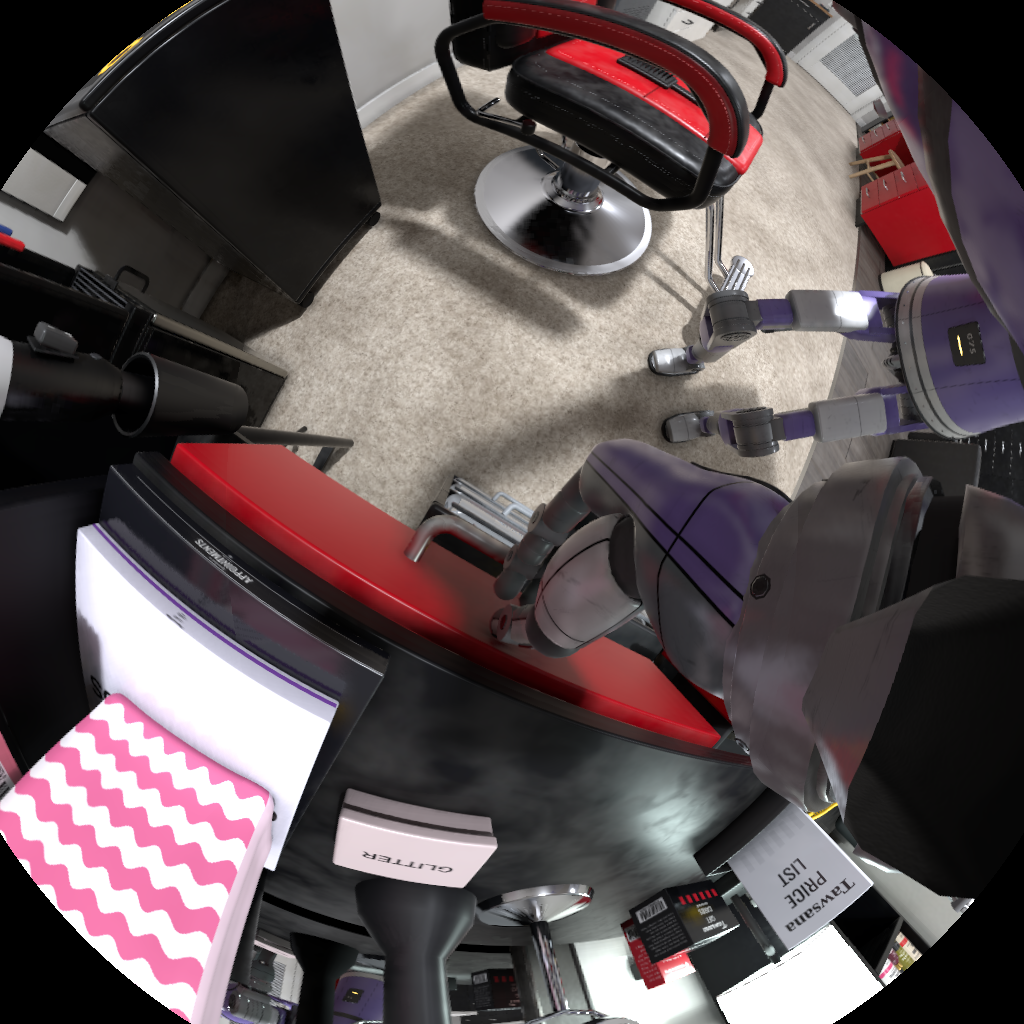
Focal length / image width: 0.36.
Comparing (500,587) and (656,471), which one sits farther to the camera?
(500,587)

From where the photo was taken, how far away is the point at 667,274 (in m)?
0.90

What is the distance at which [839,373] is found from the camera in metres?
1.05

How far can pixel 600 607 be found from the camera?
9.1 centimetres

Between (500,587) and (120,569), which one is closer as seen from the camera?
(120,569)

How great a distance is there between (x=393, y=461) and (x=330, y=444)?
20.6 centimetres

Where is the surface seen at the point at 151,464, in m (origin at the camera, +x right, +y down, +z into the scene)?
(-0.160, -0.021, 0.104)

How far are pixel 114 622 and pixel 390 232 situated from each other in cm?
109.5

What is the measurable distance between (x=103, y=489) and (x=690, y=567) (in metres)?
0.22

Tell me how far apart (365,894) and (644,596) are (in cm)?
30.3

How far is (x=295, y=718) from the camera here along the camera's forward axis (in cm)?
9.8

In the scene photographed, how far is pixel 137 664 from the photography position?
0.09 m

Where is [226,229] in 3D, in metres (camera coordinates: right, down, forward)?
(-0.482, -0.477, 0.343)

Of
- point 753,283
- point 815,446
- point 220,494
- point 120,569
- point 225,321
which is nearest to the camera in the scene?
point 120,569

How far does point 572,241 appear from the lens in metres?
0.81

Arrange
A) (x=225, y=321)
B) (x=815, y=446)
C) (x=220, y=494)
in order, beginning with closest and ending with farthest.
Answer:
1. (x=220, y=494)
2. (x=225, y=321)
3. (x=815, y=446)

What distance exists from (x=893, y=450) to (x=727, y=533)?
221.7 centimetres

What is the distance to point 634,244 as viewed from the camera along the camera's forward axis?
2.778 feet

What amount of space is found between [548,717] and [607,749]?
44 millimetres

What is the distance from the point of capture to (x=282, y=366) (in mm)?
794

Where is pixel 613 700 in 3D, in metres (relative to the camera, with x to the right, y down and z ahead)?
(0.056, 0.104, 0.177)

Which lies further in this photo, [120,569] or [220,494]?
[220,494]

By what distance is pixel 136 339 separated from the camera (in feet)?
0.91
